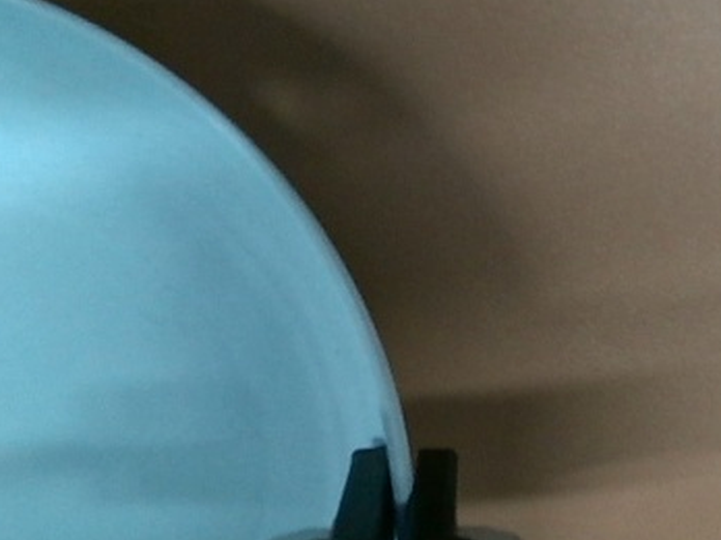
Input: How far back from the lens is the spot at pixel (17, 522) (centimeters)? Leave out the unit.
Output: 19.1
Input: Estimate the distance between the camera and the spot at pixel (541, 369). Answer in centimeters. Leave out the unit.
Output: 16.6
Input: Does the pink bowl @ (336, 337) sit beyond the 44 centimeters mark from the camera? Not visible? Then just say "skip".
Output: skip
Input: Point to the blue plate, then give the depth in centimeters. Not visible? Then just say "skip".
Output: (40, 361), 17.8 centimeters
